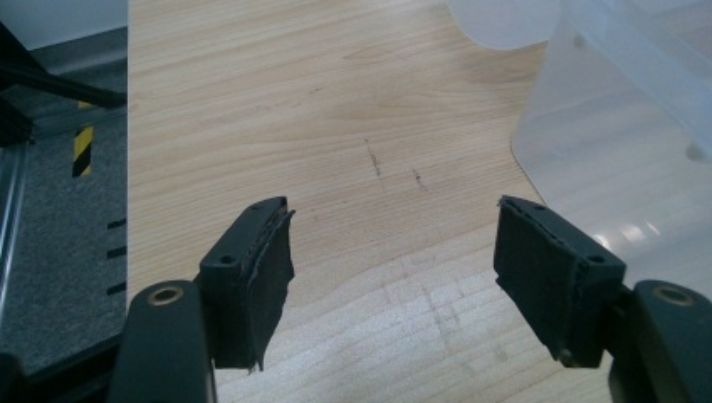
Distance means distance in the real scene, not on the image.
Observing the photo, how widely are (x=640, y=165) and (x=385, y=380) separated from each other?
13.5cm

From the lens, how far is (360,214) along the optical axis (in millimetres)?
205

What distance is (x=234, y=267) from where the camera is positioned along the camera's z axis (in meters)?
0.069

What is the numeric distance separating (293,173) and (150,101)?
0.130 m

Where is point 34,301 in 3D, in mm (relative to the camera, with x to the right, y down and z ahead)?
(-747, 233, 837)

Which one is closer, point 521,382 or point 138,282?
point 521,382

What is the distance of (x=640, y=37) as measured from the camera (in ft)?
0.388

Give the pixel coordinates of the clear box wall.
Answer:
[622,160]

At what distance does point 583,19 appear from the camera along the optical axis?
0.138 m

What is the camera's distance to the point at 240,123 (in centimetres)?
24.6

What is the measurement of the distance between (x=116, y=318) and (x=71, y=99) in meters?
0.782

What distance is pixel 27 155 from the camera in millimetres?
1060

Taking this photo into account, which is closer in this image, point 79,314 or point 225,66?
point 225,66

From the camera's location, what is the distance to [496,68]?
0.844ft

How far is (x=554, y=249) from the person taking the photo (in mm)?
77

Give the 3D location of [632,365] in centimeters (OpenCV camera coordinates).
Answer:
(4.8, 2.9, 6.3)

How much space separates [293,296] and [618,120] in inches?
6.36

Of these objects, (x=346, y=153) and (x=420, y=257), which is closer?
(x=420, y=257)
